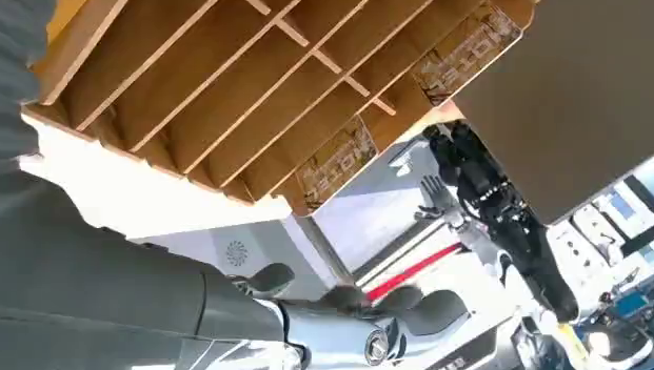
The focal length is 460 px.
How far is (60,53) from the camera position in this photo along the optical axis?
0.188 meters

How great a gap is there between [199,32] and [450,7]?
0.399ft

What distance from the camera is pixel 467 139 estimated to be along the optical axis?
215.5 centimetres

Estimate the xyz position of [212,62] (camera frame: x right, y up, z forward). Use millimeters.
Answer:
(-52, 56, 207)

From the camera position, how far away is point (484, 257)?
6.093ft

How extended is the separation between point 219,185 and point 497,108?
0.604 feet

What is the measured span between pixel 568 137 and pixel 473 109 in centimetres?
6.4

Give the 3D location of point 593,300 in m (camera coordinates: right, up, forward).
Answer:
(1.048, -0.454, 1.745)

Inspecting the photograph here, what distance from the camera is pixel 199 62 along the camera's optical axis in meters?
0.210

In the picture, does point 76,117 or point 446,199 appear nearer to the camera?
point 76,117

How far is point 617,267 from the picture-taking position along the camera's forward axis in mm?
1837

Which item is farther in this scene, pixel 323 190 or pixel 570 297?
pixel 570 297

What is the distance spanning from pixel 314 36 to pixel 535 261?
1.897 metres

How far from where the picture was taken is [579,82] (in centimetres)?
26.8

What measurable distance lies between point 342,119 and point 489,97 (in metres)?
0.114

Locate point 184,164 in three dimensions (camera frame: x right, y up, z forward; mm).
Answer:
(-76, 11, 247)

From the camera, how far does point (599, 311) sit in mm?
1821

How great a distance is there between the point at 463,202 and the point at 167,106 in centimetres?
193.9

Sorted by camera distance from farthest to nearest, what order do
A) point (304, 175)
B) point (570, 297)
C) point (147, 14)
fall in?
point (570, 297) → point (304, 175) → point (147, 14)

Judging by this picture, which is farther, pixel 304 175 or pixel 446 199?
pixel 446 199

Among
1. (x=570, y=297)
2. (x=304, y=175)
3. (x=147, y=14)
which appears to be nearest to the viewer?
(x=147, y=14)

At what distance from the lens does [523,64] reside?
291 mm

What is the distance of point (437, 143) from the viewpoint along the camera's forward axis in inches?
85.96
